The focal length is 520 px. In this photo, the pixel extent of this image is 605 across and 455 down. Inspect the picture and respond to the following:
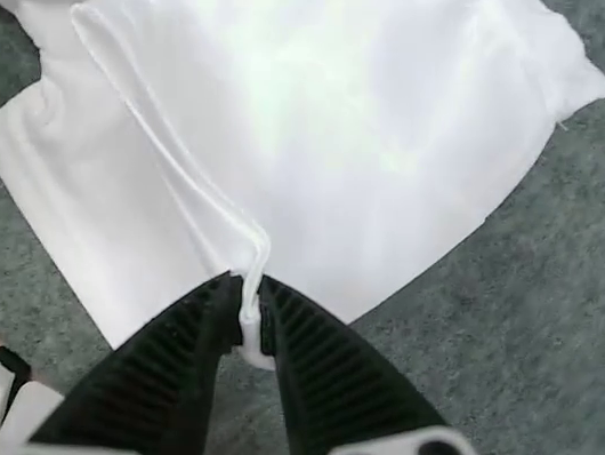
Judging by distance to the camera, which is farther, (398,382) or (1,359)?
(1,359)

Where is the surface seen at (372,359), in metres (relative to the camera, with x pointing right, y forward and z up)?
(0.013, 0.099, -0.025)

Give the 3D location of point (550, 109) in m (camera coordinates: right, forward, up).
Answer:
(0.107, 0.229, 0.051)

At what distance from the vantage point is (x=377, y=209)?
218 mm

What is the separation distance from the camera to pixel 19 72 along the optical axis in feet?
0.639

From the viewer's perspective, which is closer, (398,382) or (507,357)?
(398,382)

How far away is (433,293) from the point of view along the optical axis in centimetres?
26.0

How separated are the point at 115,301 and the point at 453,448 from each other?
17.1 cm

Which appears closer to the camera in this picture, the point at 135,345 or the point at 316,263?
the point at 135,345

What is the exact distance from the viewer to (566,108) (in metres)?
0.232

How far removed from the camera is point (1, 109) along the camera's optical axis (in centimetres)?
19.5

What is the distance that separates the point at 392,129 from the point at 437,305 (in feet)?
0.318

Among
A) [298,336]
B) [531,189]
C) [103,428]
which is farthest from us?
[531,189]

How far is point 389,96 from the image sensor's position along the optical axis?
21.3cm

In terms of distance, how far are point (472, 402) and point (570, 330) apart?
6.5 cm

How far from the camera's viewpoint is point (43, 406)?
0.609ft

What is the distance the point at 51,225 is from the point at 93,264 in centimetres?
2.3

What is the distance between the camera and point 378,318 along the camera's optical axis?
255mm

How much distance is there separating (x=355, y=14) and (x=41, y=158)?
136mm

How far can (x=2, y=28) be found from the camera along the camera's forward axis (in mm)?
190

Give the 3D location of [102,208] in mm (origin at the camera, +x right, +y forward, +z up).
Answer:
(-81, 207, 8)

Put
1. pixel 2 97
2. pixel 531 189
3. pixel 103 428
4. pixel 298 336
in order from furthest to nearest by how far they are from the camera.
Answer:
pixel 531 189, pixel 2 97, pixel 298 336, pixel 103 428

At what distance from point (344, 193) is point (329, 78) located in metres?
0.046
